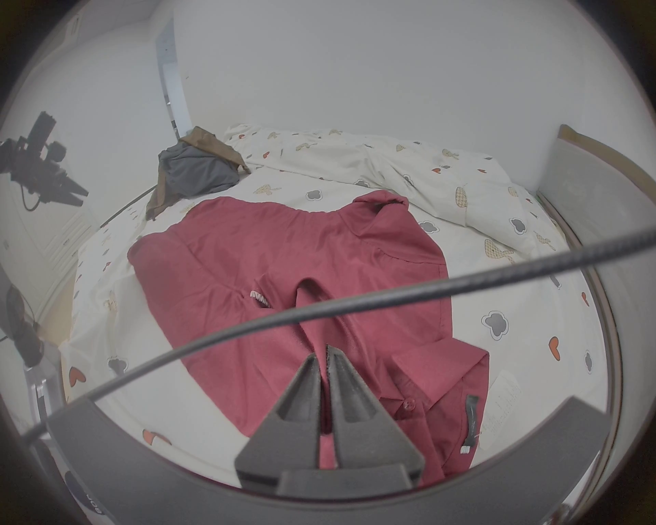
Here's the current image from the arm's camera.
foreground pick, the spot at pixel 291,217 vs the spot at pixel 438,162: spot at pixel 291,217
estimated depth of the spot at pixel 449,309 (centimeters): 20
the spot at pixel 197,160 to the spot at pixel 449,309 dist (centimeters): 78
